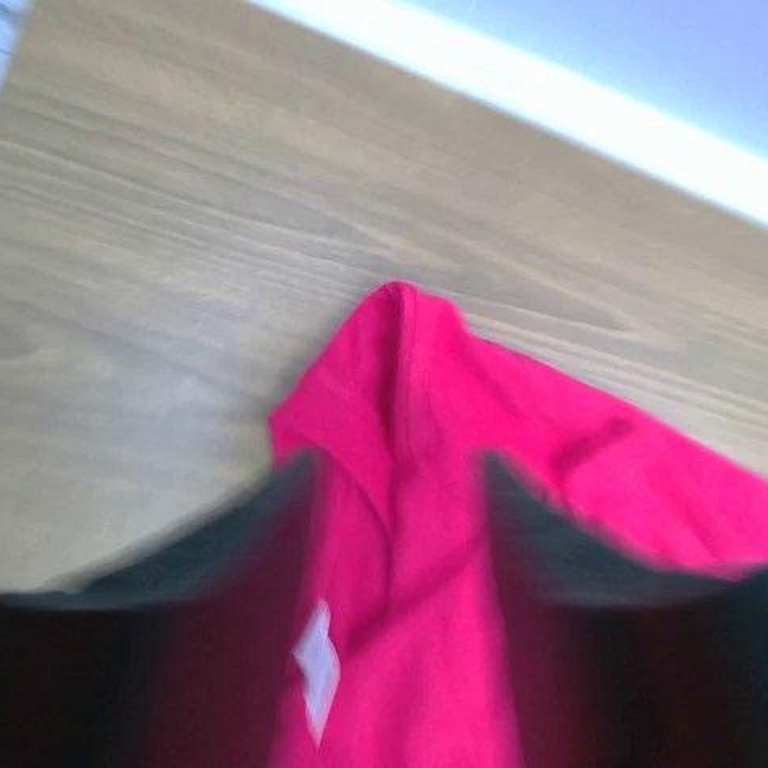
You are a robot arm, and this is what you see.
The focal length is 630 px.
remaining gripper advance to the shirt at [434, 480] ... 50mm.
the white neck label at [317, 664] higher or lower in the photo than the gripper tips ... Lower.
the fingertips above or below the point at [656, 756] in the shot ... Above.
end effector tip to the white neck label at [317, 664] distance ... 130mm.
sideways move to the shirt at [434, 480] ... Right: 10mm.
